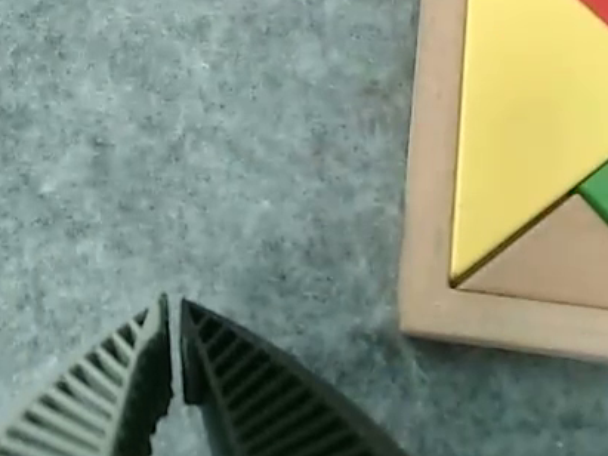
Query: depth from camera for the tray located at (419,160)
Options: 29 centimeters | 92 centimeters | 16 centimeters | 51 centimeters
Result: 16 centimeters
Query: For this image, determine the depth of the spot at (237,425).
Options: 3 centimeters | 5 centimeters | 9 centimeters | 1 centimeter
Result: 9 centimeters
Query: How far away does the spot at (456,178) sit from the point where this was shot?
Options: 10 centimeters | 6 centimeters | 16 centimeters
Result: 16 centimeters
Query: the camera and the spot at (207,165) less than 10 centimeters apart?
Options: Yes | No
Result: No
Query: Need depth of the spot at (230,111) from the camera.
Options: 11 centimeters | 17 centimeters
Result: 17 centimeters
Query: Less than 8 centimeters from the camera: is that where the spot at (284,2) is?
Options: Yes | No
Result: No
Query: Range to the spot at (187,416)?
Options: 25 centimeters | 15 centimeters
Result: 15 centimeters
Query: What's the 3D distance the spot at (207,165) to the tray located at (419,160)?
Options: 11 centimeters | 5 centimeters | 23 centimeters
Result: 5 centimeters
